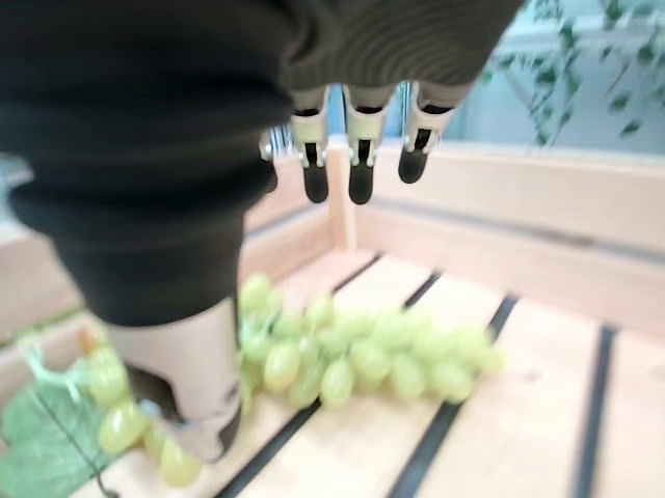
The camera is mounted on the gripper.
distance from pixel (x=50, y=216) to pixel (x=544, y=264) (centimeters) ... 34.2
pixel (x=384, y=263) depth (centimeters) ... 39.0
nearer to lens (pixel (x=544, y=264) / pixel (x=169, y=219)) ... pixel (x=169, y=219)
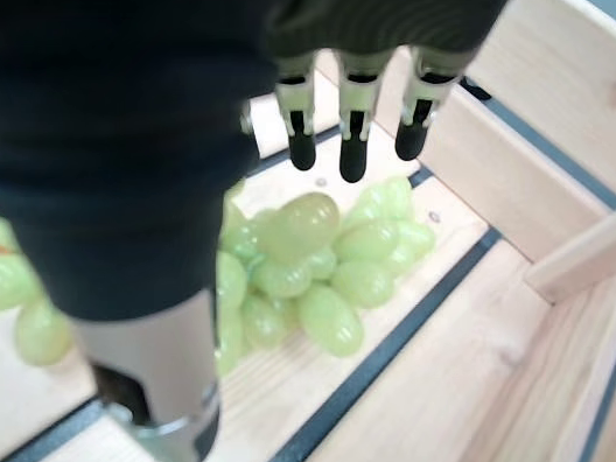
distance from pixel (x=534, y=188) to pixel (x=288, y=342) (centimeters) ... 21.5
pixel (x=105, y=435) depth (centimeters) ... 16.3
nearer to lens (pixel (x=6, y=383) / pixel (x=551, y=343)) ... pixel (x=6, y=383)
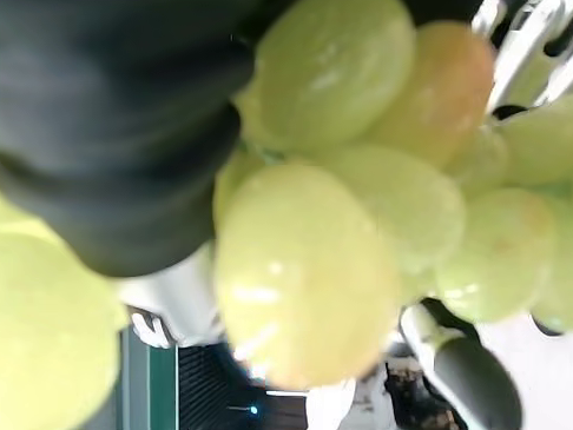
distance from pixel (x=438, y=61) to pixel (x=308, y=339) (centimeters) ... 5.8
pixel (x=110, y=339) depth (centimeters) ... 7.5
